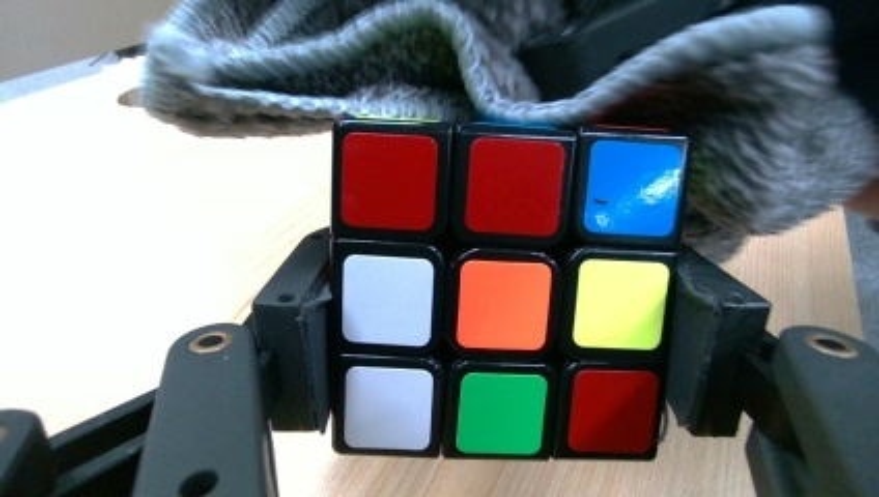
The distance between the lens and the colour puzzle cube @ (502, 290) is 8 cm.
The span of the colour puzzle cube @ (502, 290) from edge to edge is 6 cm.
